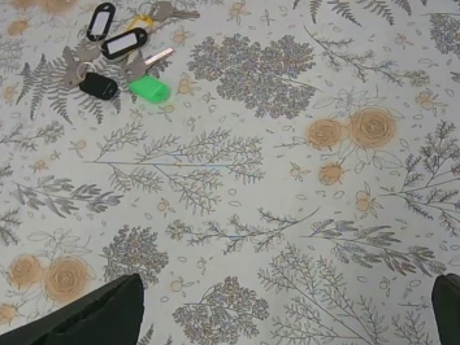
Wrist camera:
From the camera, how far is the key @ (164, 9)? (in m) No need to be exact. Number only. 0.51
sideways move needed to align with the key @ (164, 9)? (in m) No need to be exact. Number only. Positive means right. -0.13
